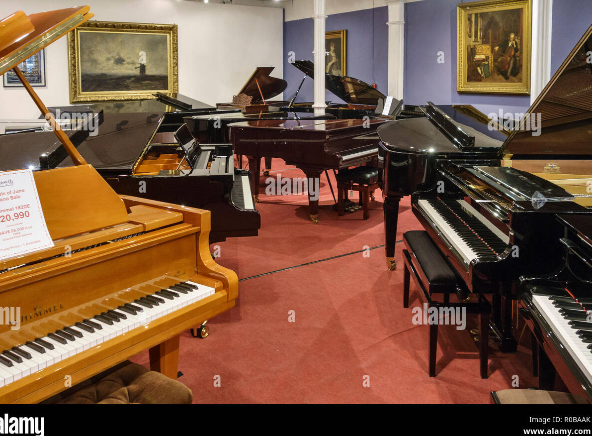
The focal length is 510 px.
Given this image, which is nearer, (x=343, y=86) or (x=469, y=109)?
(x=469, y=109)

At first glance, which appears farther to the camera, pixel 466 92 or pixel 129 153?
pixel 466 92

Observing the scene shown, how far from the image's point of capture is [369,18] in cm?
1035

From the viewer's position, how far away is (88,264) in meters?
1.70

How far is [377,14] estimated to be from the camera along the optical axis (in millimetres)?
10126

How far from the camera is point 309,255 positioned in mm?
4620

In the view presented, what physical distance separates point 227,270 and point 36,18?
1.23 metres

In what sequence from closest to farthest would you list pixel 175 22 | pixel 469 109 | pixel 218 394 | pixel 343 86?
pixel 218 394 → pixel 469 109 → pixel 343 86 → pixel 175 22

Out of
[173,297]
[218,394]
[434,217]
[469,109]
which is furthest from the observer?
[469,109]

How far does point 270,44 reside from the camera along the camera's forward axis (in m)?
12.3

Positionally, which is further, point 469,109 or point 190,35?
point 190,35

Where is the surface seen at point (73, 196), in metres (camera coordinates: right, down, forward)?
(-0.80, -0.08, 1.84)

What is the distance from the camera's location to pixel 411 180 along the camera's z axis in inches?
147

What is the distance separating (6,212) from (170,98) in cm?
615

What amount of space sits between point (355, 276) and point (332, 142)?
1.73 meters

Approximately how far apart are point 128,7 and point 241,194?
830 cm

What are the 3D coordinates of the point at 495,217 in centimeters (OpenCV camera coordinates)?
(95, 0, 244)

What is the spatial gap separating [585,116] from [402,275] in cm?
180

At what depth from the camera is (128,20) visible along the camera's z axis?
10.2 m

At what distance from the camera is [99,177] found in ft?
6.30

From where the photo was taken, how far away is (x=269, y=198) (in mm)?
6916

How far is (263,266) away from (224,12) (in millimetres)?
8723

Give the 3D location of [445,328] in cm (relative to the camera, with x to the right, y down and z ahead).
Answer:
(94, 69, 324)
